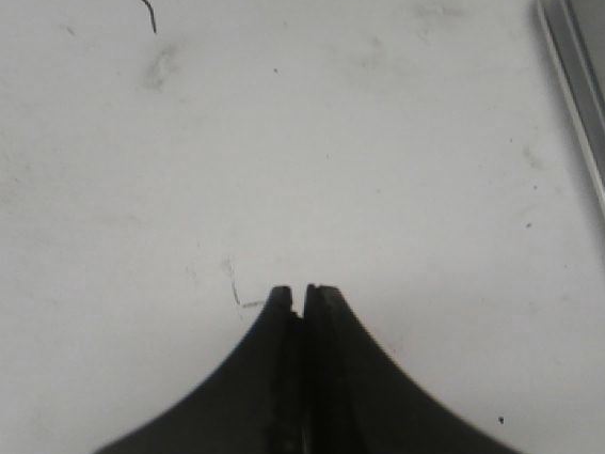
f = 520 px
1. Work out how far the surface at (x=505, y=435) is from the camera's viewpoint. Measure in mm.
280 mm.
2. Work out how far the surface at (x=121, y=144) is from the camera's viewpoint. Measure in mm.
308 mm.
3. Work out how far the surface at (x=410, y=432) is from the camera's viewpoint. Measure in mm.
66 mm.
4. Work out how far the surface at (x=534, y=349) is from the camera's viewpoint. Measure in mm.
287 mm.
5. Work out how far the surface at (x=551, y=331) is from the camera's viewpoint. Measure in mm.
288 mm.
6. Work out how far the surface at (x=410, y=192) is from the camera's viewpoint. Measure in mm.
302 mm.
